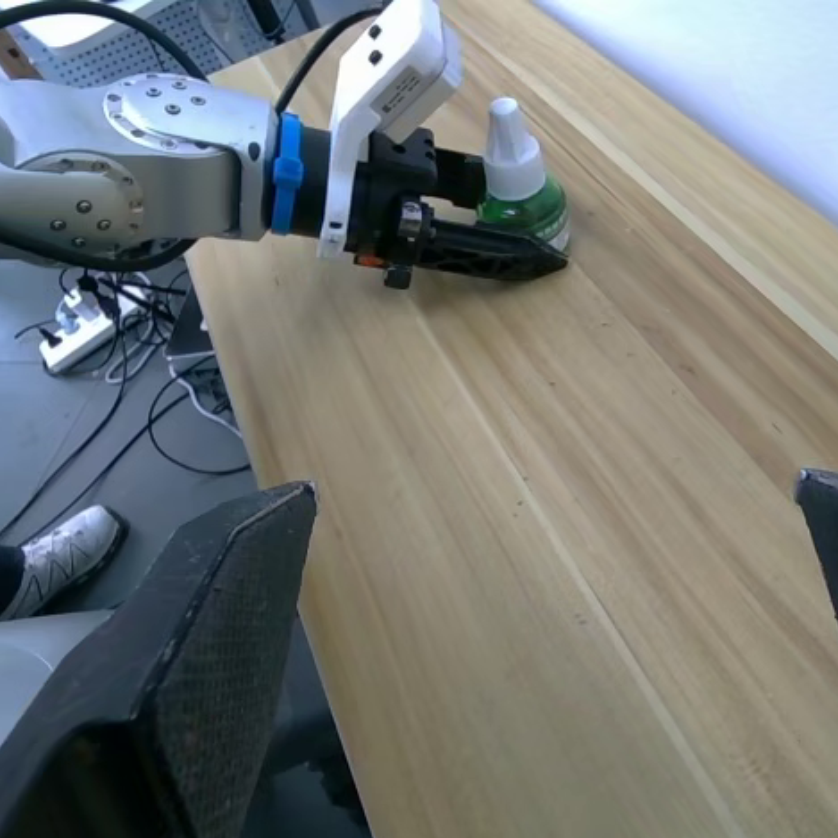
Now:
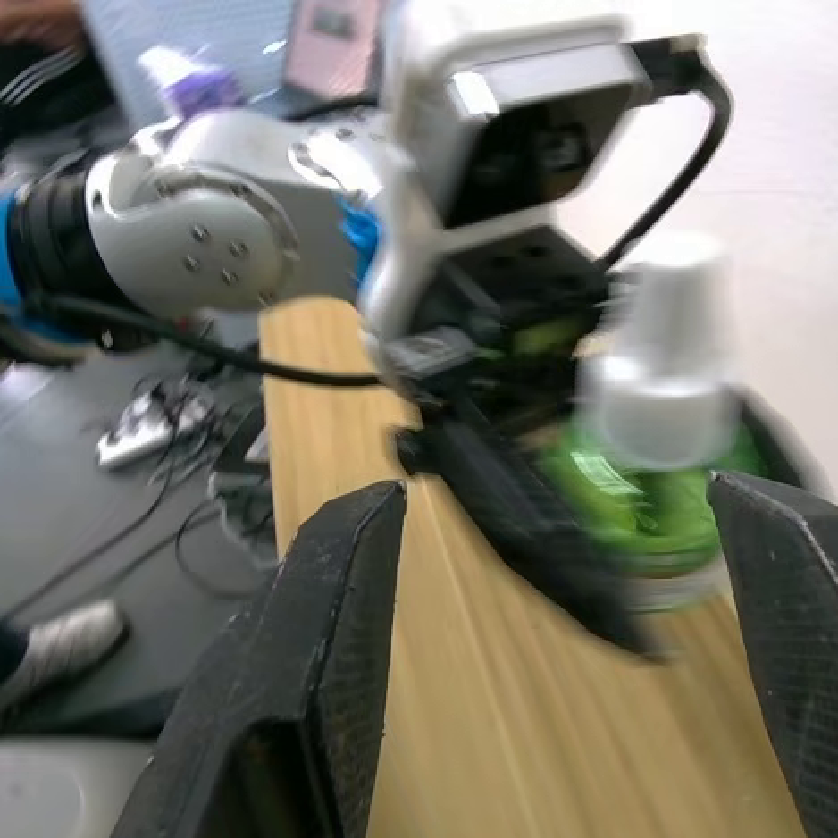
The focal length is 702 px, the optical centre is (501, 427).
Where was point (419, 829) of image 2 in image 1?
[446, 639]
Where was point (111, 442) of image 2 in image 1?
[54, 344]
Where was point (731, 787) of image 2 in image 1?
hidden
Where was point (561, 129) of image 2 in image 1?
moved
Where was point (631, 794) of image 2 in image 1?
[690, 550]
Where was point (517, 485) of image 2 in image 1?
moved
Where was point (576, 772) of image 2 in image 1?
[620, 541]
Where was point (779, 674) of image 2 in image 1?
on the gripper
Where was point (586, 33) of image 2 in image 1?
out of view
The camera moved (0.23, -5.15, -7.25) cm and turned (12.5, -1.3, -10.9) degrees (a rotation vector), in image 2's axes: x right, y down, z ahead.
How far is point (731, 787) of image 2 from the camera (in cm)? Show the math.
Match in image 1: hidden, so can't triangulate
Depth by eye ≈ 31.1 cm
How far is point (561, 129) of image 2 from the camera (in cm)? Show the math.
Match in image 1: it moved, so can't triangulate
Depth by eye ≈ 14.8 cm
